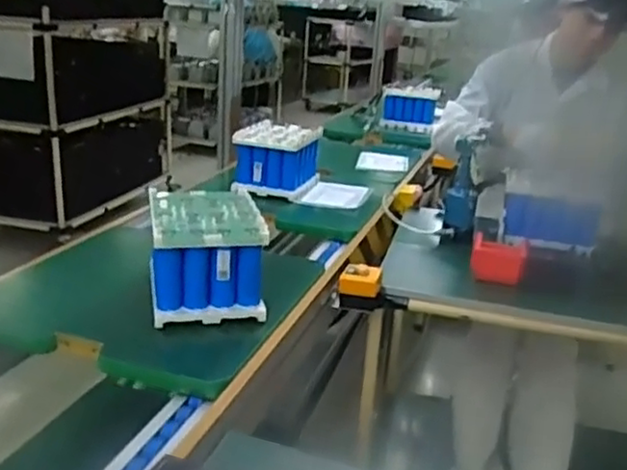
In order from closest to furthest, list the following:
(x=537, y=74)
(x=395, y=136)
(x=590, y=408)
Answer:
(x=537, y=74) < (x=590, y=408) < (x=395, y=136)

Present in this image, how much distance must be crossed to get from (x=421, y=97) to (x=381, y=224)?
3.806 ft

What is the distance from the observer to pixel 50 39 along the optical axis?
2676 mm

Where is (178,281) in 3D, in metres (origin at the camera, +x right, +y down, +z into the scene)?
(-0.207, 0.072, 1.018)

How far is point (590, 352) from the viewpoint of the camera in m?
2.113

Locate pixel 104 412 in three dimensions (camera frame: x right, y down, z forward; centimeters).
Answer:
(-45.0, 38.2, 142.4)

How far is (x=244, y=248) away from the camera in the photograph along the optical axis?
101.4 centimetres

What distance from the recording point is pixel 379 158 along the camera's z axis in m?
2.253

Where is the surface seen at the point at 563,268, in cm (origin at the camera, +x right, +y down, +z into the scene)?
(53.4, 7.1, 141.0)

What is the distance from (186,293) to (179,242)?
9.5 centimetres

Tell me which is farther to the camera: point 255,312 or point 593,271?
point 593,271

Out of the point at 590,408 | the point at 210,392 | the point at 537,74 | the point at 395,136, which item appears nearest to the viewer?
the point at 210,392

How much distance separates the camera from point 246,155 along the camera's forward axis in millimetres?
1649

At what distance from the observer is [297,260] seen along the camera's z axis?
1390mm

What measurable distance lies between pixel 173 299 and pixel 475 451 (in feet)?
2.927

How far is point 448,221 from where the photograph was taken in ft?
5.282

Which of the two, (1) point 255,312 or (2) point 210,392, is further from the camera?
(1) point 255,312

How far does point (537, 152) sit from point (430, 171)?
46.5cm

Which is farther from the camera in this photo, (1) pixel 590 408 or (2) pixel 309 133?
(1) pixel 590 408

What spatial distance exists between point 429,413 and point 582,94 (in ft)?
3.409

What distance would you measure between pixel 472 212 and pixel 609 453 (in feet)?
2.267

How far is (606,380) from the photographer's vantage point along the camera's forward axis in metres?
2.070

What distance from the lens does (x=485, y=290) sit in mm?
1447
